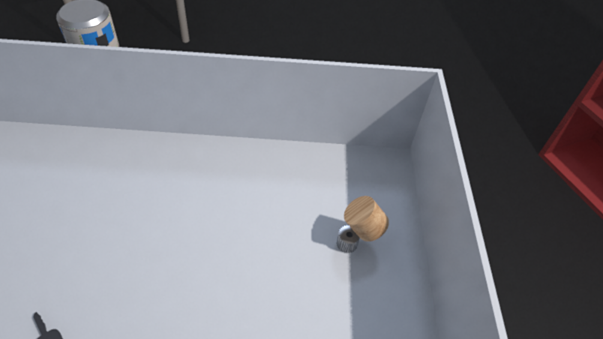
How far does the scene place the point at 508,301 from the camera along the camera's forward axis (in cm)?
126.8

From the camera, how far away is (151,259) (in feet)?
1.50

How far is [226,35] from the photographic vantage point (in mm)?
1943

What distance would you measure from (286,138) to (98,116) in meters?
0.22

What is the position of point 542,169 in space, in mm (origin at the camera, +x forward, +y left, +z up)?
(1579, -799, 1)

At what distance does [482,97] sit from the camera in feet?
5.88

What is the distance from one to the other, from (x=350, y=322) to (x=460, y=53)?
5.776 feet

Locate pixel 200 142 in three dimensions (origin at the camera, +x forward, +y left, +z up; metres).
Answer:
(0.557, 0.120, 0.032)

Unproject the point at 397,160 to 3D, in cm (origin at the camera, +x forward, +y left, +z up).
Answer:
(55.9, -11.3, 1.1)

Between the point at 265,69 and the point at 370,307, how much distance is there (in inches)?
10.12

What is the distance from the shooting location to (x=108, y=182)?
20.16 inches

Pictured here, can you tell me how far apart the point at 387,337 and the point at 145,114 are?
356mm

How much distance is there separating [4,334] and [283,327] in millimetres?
241

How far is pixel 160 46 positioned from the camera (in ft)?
6.13

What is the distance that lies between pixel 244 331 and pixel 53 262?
0.20m

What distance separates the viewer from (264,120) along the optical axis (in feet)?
1.78

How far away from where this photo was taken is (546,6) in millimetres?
2238

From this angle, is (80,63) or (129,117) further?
(129,117)

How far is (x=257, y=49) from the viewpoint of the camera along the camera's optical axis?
1898 mm
